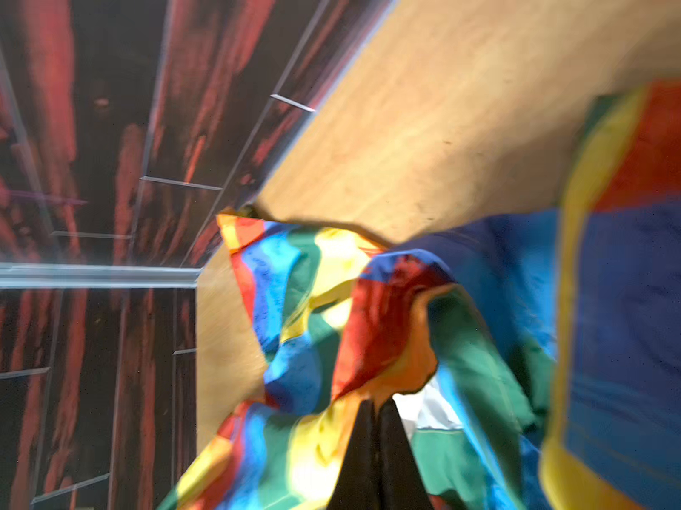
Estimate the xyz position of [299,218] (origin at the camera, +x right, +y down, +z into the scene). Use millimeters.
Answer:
(-51, -44, 378)

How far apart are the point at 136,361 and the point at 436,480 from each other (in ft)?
2.808

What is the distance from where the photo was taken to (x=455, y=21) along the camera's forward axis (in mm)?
197

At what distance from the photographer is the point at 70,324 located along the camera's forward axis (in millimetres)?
750

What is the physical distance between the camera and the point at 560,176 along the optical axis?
138mm

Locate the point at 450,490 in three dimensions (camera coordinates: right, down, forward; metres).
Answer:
(0.063, 0.125, 0.156)

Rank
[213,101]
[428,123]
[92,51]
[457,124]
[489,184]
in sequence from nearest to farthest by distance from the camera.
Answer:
[489,184]
[457,124]
[428,123]
[92,51]
[213,101]

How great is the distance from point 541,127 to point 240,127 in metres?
0.370

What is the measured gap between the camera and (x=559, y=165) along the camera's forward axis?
5.45 inches

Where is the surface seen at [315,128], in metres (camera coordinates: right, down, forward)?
(-0.029, -0.147, 0.357)

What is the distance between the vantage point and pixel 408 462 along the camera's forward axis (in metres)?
0.065

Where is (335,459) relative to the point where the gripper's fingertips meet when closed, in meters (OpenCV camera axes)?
(-0.012, 0.021, 0.011)

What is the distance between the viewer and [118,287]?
0.822 metres

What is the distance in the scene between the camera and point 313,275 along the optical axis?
32.8 centimetres

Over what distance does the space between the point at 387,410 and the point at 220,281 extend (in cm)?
63.5

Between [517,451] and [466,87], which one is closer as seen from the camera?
[517,451]

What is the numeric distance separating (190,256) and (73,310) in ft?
0.894

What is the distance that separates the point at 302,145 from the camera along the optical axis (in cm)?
38.1

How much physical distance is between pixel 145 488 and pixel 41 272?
520 mm

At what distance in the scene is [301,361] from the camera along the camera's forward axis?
298 mm

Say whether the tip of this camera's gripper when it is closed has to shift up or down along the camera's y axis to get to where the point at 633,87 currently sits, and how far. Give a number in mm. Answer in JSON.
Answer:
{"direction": "up", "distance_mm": 123}

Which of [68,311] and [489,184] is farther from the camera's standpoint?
[68,311]

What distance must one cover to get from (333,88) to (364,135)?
9.2 centimetres

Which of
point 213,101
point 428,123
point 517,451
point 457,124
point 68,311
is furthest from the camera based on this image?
point 68,311

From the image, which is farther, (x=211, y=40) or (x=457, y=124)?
(x=211, y=40)

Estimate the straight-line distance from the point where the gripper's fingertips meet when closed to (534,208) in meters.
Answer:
0.134

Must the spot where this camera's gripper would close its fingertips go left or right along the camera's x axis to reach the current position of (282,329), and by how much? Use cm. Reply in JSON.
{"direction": "left", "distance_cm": 7.2}
